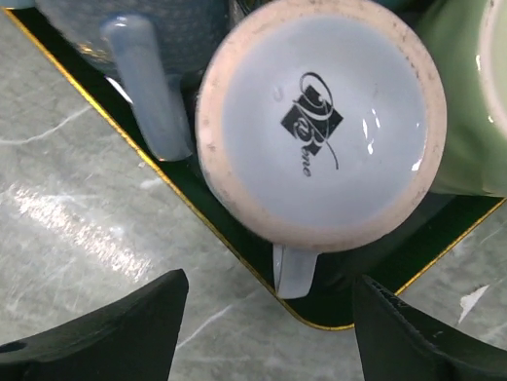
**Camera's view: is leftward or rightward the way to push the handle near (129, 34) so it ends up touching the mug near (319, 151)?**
Rightward

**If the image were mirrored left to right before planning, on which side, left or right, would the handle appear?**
Right

